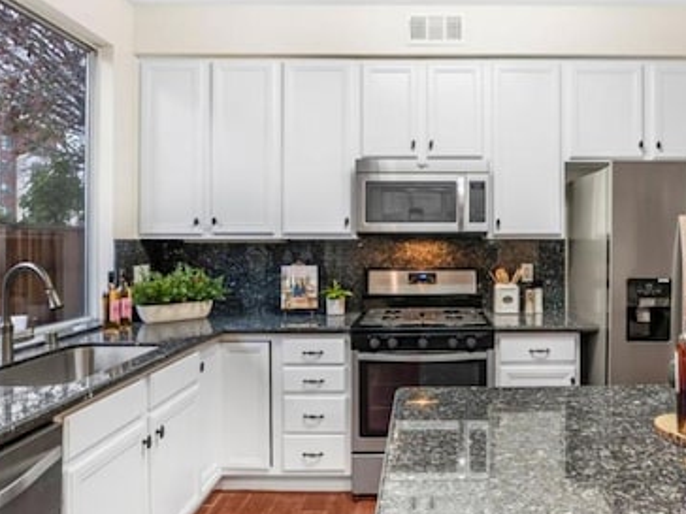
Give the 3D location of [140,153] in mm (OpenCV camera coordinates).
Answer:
(-1186, -628, 3675)

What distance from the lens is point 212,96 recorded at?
3.60 m

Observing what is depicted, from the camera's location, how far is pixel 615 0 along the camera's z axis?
3.13m

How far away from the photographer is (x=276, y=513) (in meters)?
3.10

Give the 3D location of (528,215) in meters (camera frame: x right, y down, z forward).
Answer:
(1.12, -0.25, 3.35)

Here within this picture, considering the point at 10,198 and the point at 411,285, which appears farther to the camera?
the point at 411,285

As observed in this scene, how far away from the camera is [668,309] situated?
2714mm

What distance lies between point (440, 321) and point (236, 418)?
4.03ft

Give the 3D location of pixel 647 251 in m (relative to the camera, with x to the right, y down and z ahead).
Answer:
(1.52, -0.03, 2.71)

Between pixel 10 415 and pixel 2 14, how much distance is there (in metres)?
1.90

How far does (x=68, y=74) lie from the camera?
10.9 feet

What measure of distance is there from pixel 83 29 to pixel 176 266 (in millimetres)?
1482

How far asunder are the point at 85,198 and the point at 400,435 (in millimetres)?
2679

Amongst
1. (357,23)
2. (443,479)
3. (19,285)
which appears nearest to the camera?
(443,479)

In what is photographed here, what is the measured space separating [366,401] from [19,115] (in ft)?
7.15

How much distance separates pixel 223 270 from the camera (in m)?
3.95

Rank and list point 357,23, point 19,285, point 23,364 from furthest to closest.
point 357,23 > point 19,285 > point 23,364

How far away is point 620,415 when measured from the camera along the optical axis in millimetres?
1511

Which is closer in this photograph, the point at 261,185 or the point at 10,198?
the point at 10,198

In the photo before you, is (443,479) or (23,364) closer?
(443,479)

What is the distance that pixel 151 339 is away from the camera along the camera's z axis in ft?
9.58

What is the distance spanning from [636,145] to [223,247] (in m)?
2.67

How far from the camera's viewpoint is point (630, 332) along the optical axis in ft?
9.07
